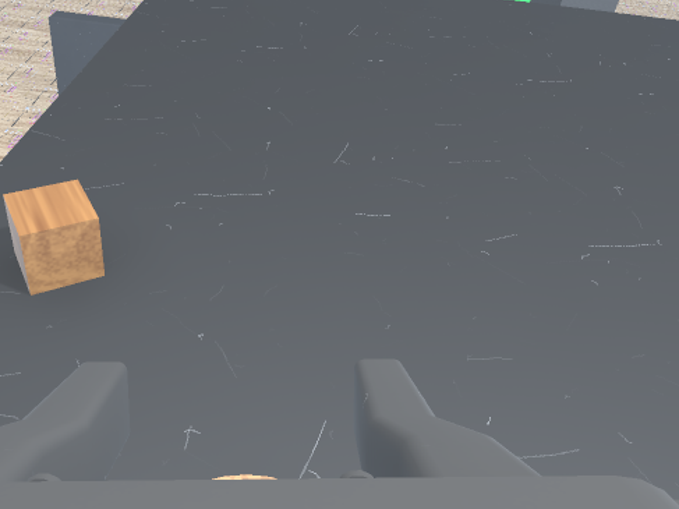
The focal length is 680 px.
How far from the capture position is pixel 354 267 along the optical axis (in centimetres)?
35.6

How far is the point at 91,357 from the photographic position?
0.939 ft

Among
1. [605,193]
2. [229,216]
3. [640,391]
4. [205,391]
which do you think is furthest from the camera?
[605,193]

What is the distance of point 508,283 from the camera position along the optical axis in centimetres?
36.1

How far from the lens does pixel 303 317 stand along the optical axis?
322 mm

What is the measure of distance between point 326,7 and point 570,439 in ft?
1.666

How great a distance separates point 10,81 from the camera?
2406mm

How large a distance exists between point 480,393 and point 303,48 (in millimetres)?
377

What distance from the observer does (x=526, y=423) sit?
291mm

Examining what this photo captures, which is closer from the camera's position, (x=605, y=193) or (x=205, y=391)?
(x=205, y=391)

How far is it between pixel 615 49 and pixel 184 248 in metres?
0.504

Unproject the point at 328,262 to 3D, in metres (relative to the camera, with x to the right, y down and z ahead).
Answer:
(-0.006, 0.004, 0.356)

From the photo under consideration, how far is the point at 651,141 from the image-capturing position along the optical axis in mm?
513

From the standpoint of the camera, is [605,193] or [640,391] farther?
[605,193]

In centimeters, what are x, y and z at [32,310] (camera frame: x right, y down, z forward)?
(-13.9, 2.5, 30.3)

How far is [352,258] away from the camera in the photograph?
36.1 centimetres

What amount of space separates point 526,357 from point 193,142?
244mm
